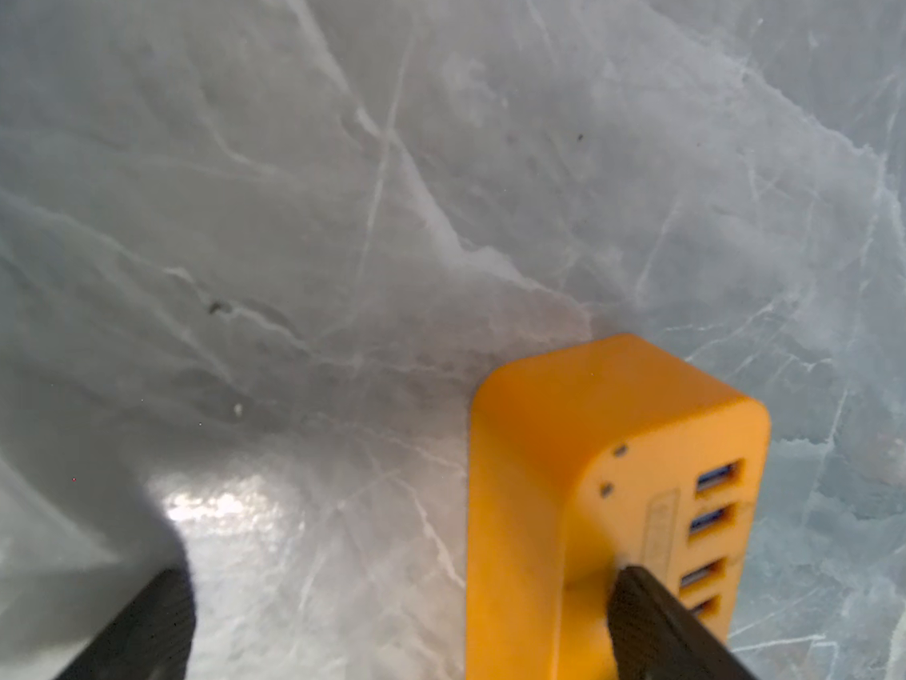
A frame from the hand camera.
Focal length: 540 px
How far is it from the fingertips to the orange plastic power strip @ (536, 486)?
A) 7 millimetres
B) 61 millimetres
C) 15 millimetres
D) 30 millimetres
D
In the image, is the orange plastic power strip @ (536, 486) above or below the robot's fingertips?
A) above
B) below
A
